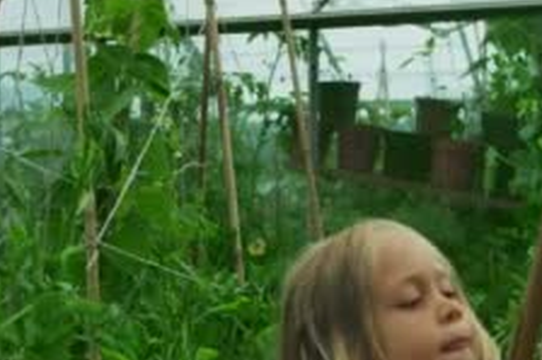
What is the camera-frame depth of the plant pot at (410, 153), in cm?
528.9
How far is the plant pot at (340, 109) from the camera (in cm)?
549.6
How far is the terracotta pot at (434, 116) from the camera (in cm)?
530.5
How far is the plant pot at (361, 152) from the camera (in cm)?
539.8
